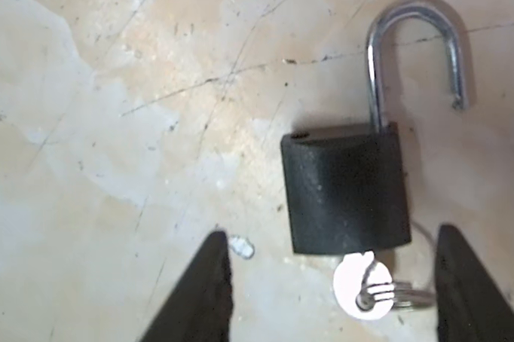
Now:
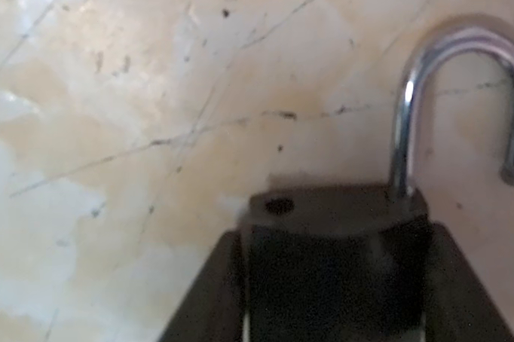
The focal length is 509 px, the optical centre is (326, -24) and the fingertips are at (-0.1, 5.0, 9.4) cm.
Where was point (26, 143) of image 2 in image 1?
[133, 80]
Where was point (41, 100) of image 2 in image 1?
[142, 52]
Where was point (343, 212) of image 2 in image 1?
[338, 135]
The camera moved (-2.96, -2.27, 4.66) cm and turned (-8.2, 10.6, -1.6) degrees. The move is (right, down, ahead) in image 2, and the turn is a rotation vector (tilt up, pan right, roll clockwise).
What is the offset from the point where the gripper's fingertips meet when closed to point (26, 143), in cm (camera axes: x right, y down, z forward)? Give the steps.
Match in image 1: (133, 80)
Lens distortion: small
Without the rotation = (133, 80) rotated by (8.2, -10.6, 1.6) degrees = (19, 5)
Shift in y = 5 - 143 = -138 px
Pixels from centre = 5 - (-24) = 29 px
Depth = (focal length × move down - pixels from centre × move ahead) / shift = (509 × (-2.27) - 29 × 4.66) / (-138) = (-1155.43 - 135.14) / (-138) = -1290.57 / (-138) = 9.4 cm
Right of the camera ≈ -5.6 cm
Down from the camera ≈ 2.9 cm
Offset = (right, down, depth) - fingertips = (-5.6, 2.9, 9.4) - (-0.1, 5.0, 9.4) = (-5.5, -2.1, 0.0) cm
Between the fingers? no
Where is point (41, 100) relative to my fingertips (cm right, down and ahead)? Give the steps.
Match in image 1: (142, 52)
Lens distortion: small
Without the rotation = (142, 52) rotated by (8.2, -10.6, 1.6) degrees = (28, -25)
Shift in y = -25 - 100 = -125 px
Pixels from centre = -25 - (-24) = -1 px
Depth = (focal length × move down - pixels from centre × move ahead) / shift = (509 × (-2.27) - (-1) × 4.66) / (-125) = (-1155.43 - (-4.66)) / (-125) = -1150.77 / (-125) = 9.2 cm
Right of the camera ≈ -5.2 cm
Down from the camera ≈ 2.1 cm
Offset = (right, down, depth) - fingertips = (-5.2, 2.1, 9.2) - (-0.1, 5.0, 9.4) = (-5.1, -2.9, -0.2) cm
Between the fingers? no
